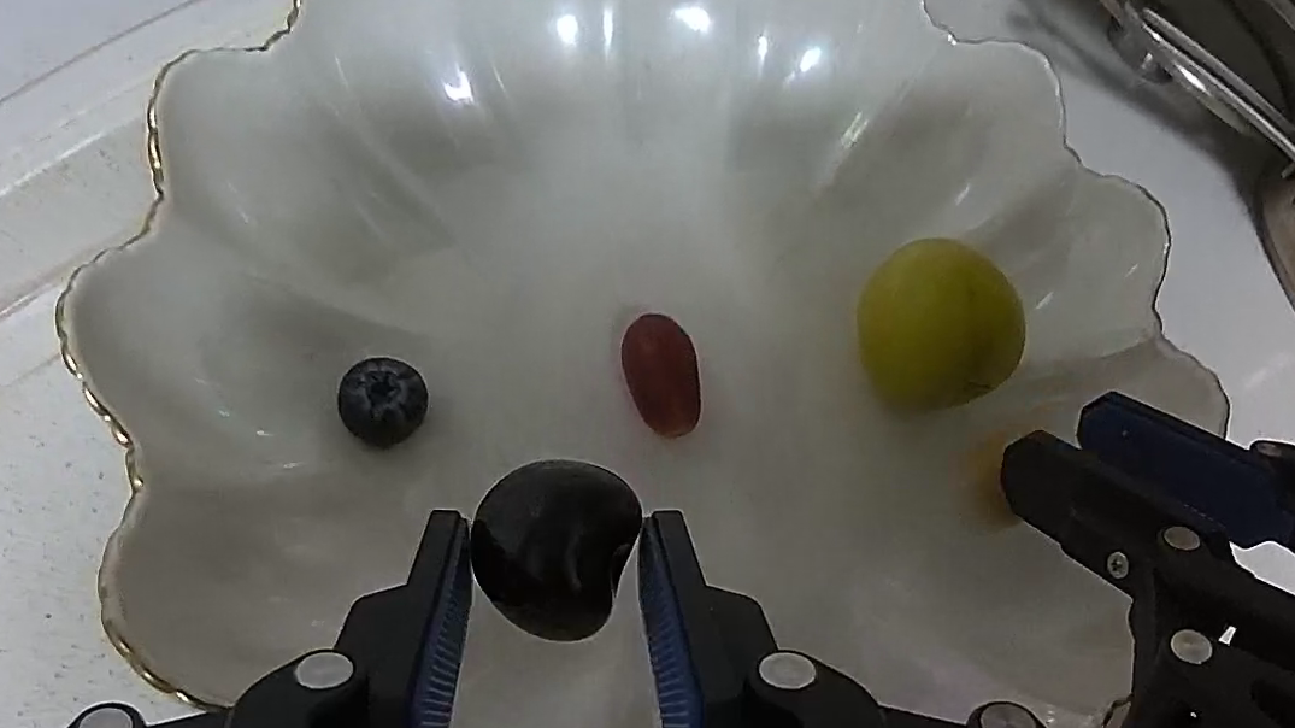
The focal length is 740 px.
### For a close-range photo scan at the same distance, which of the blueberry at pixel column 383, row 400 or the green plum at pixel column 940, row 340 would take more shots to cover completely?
The green plum.

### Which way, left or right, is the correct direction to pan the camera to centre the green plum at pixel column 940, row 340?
Right.

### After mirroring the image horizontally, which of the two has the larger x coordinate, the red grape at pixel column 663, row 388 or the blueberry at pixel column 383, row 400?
The blueberry.

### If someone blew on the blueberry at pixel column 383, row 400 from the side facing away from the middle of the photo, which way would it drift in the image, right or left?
Right.

